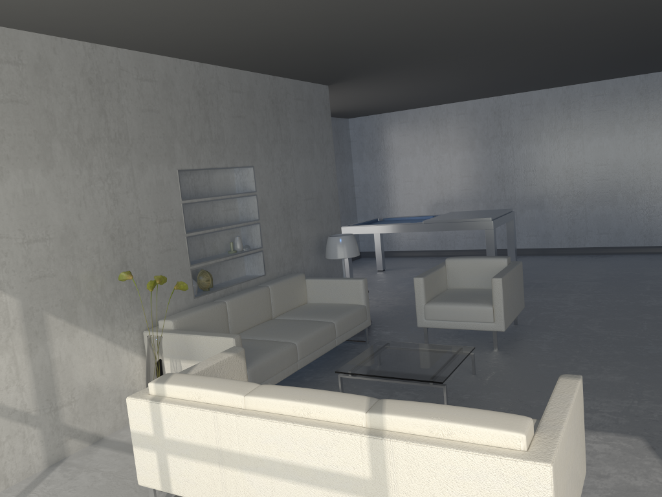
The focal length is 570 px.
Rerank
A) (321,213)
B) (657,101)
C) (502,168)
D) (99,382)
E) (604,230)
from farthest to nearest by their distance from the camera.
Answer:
(502,168) > (604,230) > (657,101) > (321,213) > (99,382)

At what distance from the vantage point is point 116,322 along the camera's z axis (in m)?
3.78

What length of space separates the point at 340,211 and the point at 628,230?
4426mm

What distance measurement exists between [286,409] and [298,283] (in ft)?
9.74

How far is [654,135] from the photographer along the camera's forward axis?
7.91 metres

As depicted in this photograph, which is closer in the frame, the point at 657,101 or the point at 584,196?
the point at 657,101

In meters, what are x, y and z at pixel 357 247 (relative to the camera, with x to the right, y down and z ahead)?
(0.26, -0.01, 5.70)

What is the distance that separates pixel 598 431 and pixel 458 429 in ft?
5.34

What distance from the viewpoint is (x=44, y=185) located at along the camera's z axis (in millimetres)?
3359

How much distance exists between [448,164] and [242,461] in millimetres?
7735

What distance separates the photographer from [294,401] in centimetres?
227

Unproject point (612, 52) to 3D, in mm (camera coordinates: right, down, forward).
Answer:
(2886, -2007, 5882)

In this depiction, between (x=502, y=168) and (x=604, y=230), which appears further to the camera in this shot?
(x=502, y=168)

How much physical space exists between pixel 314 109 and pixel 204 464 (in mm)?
4284

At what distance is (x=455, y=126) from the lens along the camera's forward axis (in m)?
9.26

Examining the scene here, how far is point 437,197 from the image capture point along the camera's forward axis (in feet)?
31.4

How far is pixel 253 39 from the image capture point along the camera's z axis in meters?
3.97

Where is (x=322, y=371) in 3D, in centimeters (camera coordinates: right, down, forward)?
(-7, 97, 454)

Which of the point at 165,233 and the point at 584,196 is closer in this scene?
the point at 165,233

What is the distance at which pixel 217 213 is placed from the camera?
16.3ft

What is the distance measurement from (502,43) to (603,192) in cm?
438

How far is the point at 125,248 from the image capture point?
3.85 meters

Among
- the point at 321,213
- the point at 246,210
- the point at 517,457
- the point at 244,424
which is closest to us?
the point at 517,457
